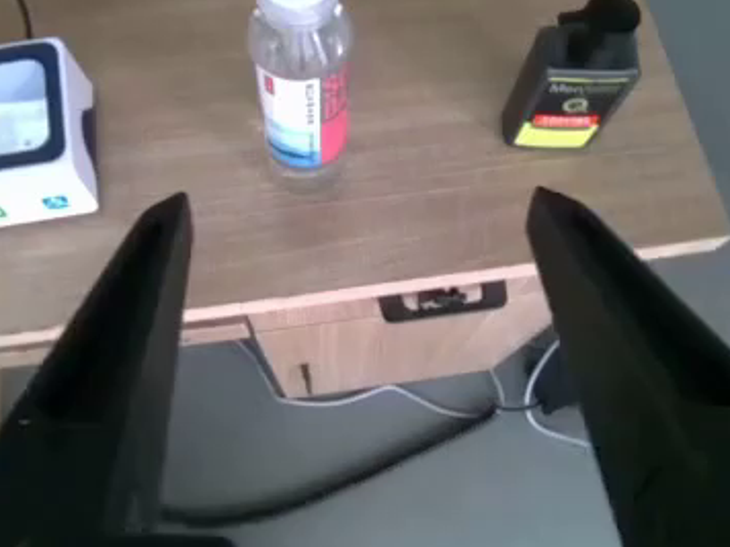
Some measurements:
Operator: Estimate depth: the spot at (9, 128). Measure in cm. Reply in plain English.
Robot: The spot at (9, 128) is at a depth of 44.8 cm.
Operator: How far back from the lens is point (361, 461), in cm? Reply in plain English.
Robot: As far as I can tell, point (361, 461) is 112.9 cm from the camera.
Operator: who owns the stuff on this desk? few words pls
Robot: Can't tell from the photo
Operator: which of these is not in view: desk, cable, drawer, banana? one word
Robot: banana
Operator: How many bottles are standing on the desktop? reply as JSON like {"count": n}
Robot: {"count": 2}
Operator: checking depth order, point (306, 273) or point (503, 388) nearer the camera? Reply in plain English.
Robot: Of point (306, 273) and point (503, 388), the camera is closer to point (306, 273).
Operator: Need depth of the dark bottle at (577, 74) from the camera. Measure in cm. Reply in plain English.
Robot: From the viewpoint of this photo, the dark bottle at (577, 74) is 43.8 cm away.
